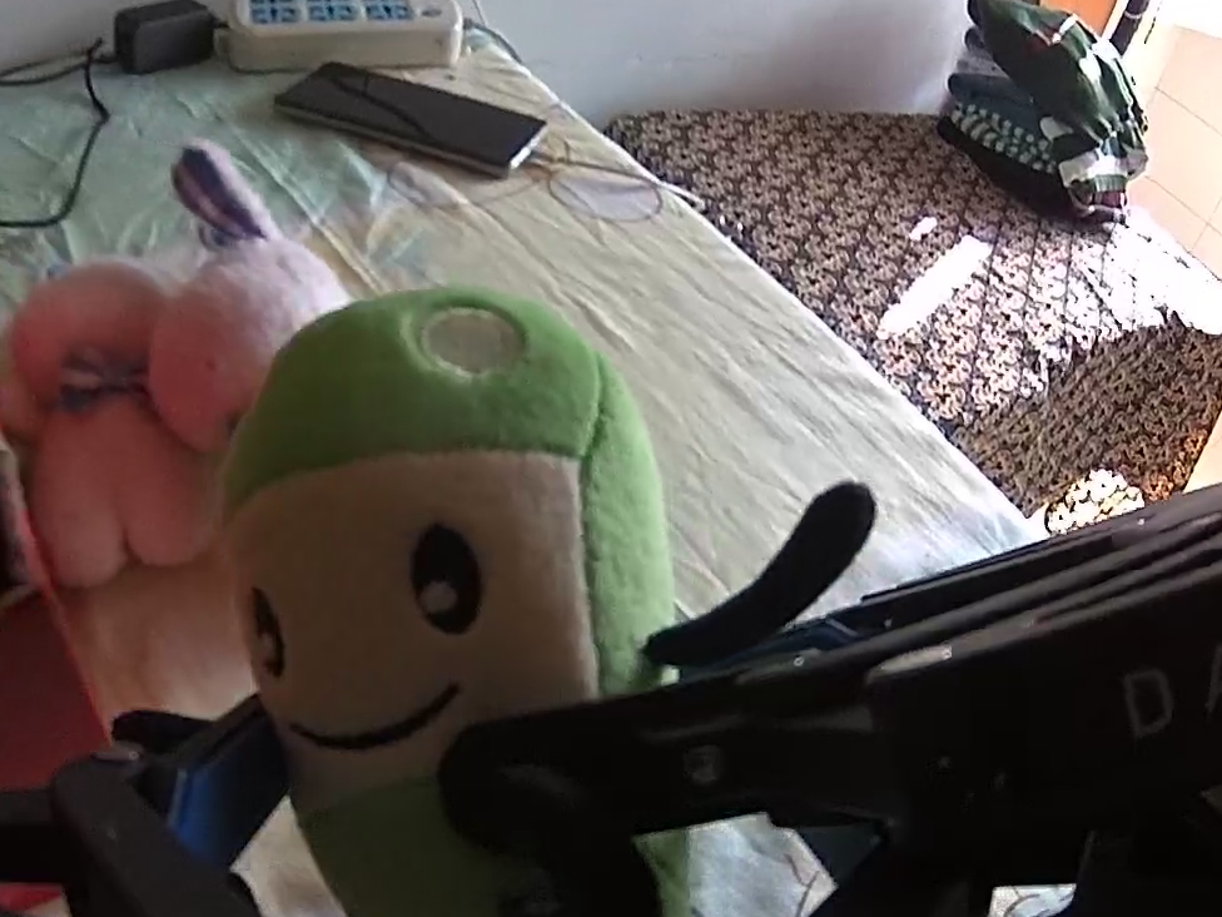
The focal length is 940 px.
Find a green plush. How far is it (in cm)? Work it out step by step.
Location: (445, 499)
Edges: (253, 665), (671, 589)
Size in pixels = sqrt((671 - 253)**2 + (665 - 589)**2) = 425 px
Real size ~ 5.9 cm
Distance from the camera = focal length * real size / size in pixels = 940 * 5.9 / 425 = 13.0 cm
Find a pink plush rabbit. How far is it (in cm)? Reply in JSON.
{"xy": [138, 368], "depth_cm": 28.8}
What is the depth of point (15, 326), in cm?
29.0
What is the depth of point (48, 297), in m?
0.29
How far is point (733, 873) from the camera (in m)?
0.27
